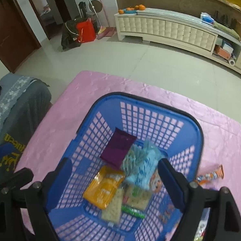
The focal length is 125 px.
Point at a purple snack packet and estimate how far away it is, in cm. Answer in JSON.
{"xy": [117, 149], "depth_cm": 24.1}
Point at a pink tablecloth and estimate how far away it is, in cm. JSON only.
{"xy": [93, 86], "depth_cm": 39.1}
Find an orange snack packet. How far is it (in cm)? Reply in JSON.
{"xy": [211, 175], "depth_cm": 19.8}
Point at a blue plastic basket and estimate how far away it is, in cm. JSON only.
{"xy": [199, 138], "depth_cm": 14.5}
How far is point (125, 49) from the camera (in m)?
1.174
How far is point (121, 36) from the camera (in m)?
1.243
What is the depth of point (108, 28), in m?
1.403
